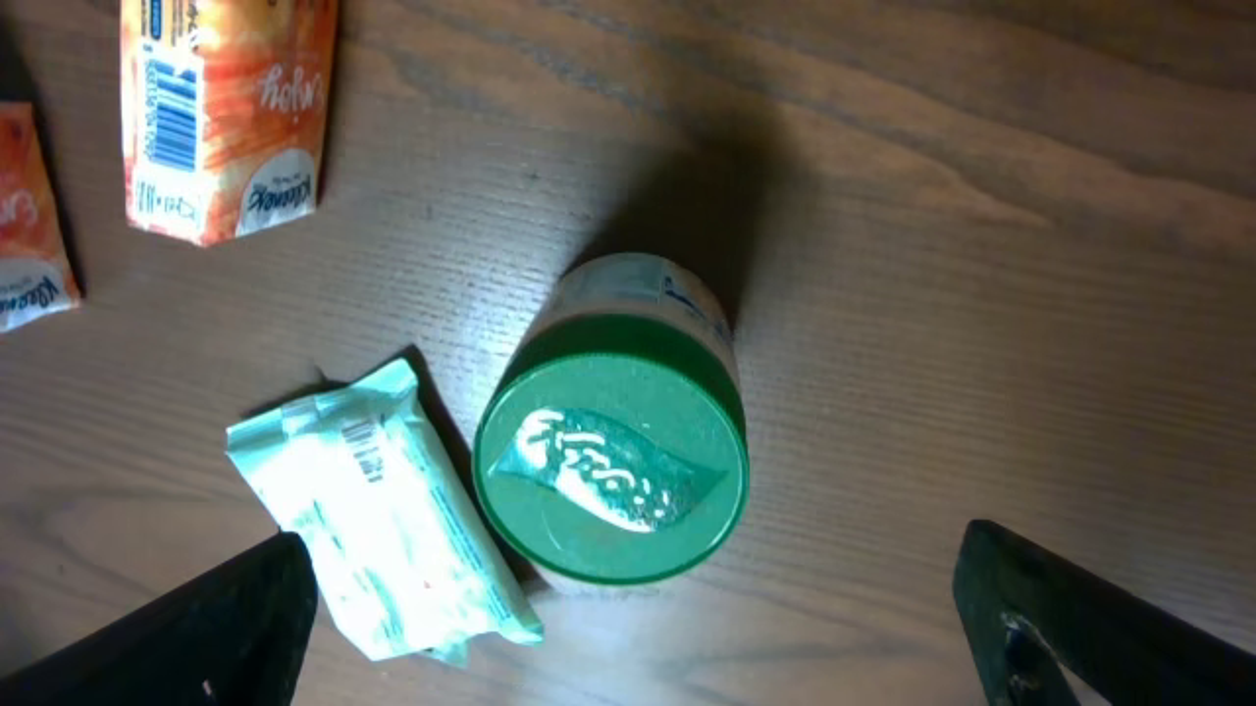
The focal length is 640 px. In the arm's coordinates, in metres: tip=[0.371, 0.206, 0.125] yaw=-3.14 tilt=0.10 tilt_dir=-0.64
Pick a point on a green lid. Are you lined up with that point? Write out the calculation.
Green lid: at (613, 467)
Spot straight below the gripper: (642, 418)
Gap right in the picture ≈ -0.007 m
Gap up in the picture ≈ -0.012 m
Picture right, in the arm's axes = (cos(yaw), sin(yaw)) = (cos(-3.14), sin(-3.14)) = (-1.000, -0.002)
Picture up, in the arm's axes = (-sin(yaw), cos(yaw)) = (0.002, -1.000)
Move = gap right * picture right + gap up * picture up = -0.007 * (-1.000, -0.002) + (-0.012) * (0.002, -1.000) = (0.007, 0.012) m
Goal = tip + move = (0.371, 0.206) + (0.007, 0.012) = (0.378, 0.218) m
Distance to move = sqrt(0.007^2 + 0.012^2) = 0.014 m
Lined up (within 0.02 m)? 0.014 < 0.02, so yes
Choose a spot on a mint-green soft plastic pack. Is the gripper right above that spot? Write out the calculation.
Mint-green soft plastic pack: at (338, 457)
Spot straight below the gripper: (642, 418)
Gap right in the picture ≈ -0.117 m
Gap up in the picture ≈ -0.057 m
Picture right, in the arm's axes = (cos(yaw), sin(yaw)) = (cos(-3.14), sin(-3.14)) = (-1.000, -0.002)
Picture up, in the arm's axes = (-sin(yaw), cos(yaw)) = (0.002, -1.000)
Move = gap right * picture right + gap up * picture up = -0.117 * (-1.000, -0.002) + (-0.057) * (0.002, -1.000) = (0.117, 0.057) m
Goal = tip + move = (0.371, 0.206) + (0.117, 0.057) = (0.488, 0.263) m
Distance to move = sqrt(0.117^2 + 0.057^2) = 0.130 m
Lined up (within 0.02 m)? 0.130 >= 0.02, so no
